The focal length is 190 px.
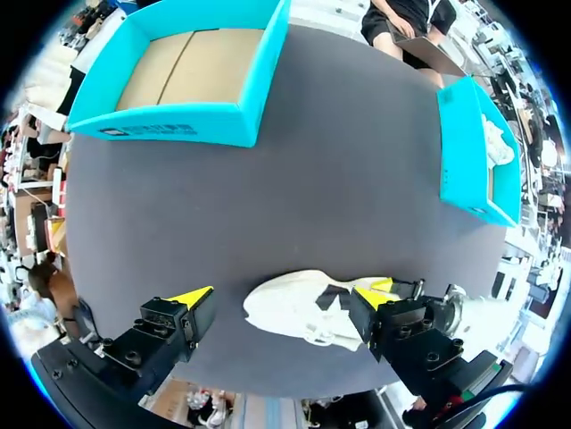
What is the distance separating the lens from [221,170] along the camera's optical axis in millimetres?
291

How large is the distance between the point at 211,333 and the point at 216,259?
0.593 feet

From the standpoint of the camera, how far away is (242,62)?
10.15 inches

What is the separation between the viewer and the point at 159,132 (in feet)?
0.736

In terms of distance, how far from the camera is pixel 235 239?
1.008 ft

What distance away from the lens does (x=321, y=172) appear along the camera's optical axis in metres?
0.302

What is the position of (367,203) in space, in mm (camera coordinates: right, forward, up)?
(148, 313, 28)

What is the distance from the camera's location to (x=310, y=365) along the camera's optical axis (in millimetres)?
357

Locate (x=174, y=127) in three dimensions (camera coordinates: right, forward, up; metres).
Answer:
(-0.148, 0.202, 0.123)

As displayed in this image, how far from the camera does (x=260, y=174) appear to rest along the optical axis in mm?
296

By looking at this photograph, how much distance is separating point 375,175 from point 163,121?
343mm

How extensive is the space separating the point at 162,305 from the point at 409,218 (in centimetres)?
40.5

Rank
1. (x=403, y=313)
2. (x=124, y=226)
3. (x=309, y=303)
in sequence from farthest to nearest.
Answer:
(x=124, y=226), (x=309, y=303), (x=403, y=313)

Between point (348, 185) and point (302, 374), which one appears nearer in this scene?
point (348, 185)

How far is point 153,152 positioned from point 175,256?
0.656 ft

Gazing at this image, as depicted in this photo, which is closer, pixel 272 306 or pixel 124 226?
pixel 272 306

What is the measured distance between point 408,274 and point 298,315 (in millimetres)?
267

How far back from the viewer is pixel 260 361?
1.137 ft

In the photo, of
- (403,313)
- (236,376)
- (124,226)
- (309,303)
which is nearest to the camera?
(403,313)

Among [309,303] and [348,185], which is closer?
[309,303]

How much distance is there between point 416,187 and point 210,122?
1.254ft

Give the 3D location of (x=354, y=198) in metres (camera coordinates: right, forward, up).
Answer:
(0.122, 0.310, 0.035)

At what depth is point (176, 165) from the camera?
0.284 metres
